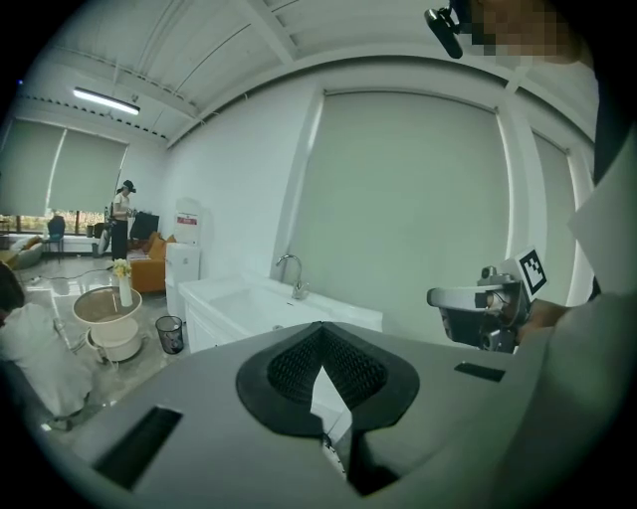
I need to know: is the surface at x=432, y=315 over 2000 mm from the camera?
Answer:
No.
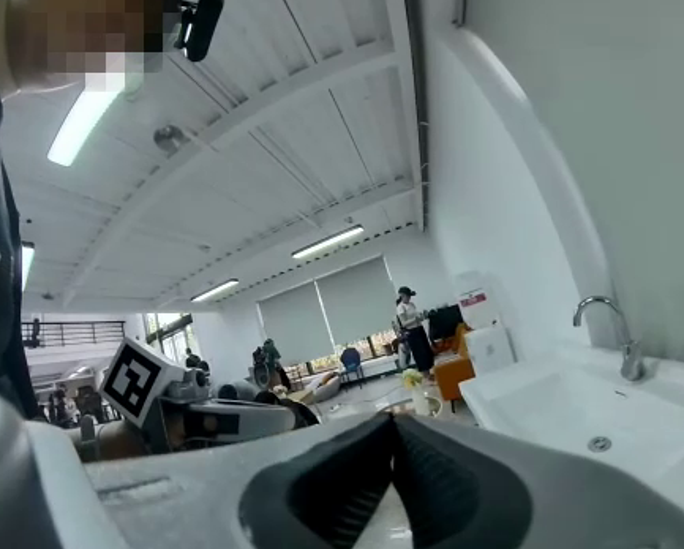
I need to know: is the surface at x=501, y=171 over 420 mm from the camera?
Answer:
Yes.
